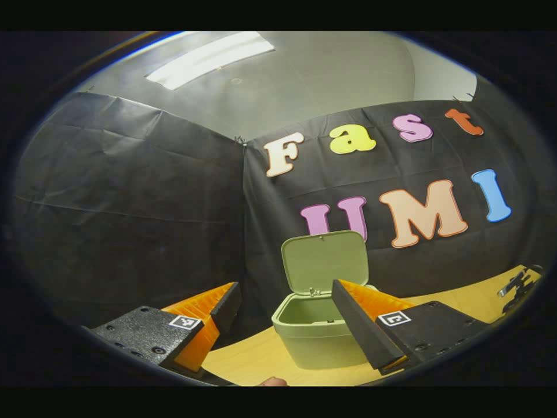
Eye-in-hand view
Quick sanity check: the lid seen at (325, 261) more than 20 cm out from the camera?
yes
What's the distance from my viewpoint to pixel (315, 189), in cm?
87.5 cm
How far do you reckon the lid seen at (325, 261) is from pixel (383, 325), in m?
0.341 m
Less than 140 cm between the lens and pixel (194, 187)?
yes
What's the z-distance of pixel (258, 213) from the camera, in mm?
1065 mm
